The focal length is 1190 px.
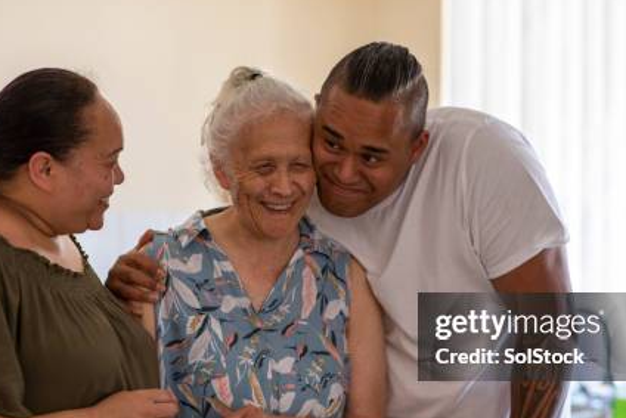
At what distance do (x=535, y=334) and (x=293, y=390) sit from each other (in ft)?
1.79

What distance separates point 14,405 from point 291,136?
2.52ft

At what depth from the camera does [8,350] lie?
1.79 metres

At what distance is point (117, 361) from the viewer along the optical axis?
77.2 inches

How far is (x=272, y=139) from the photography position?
7.41ft

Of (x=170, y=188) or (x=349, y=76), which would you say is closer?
(x=349, y=76)

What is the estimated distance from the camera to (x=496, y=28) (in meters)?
4.43

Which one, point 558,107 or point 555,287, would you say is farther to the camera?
point 558,107

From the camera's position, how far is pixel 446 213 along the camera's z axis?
243cm

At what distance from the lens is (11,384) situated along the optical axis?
177 centimetres

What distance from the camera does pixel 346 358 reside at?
2313 millimetres

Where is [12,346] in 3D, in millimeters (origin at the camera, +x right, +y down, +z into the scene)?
(-454, 207, 1800)

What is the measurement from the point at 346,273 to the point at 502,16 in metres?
2.29

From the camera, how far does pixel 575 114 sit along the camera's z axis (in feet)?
13.8

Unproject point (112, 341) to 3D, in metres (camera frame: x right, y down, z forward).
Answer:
(-0.33, 0.22, 1.98)

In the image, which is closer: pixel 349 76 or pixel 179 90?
pixel 349 76

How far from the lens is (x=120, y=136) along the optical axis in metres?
2.03

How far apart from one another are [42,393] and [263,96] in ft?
2.43

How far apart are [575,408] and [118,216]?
1.81 metres

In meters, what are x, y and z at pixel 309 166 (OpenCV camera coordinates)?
(-0.01, -0.08, 2.28)

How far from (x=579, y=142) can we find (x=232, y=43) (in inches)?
53.1
